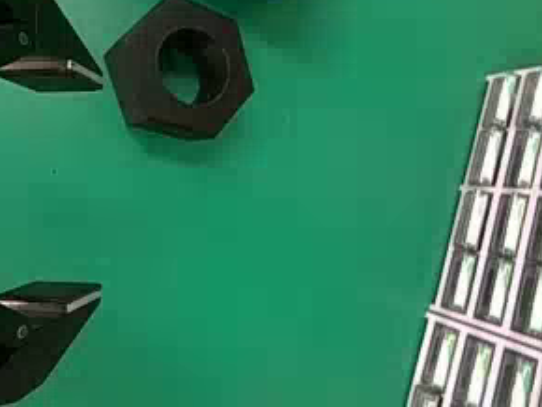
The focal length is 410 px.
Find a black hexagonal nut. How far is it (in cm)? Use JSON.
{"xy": [141, 99], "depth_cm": 25.2}
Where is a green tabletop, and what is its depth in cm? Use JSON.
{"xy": [299, 239], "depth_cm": 38.7}
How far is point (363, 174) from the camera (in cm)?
43.1
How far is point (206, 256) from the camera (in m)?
0.333
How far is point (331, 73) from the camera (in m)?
0.398
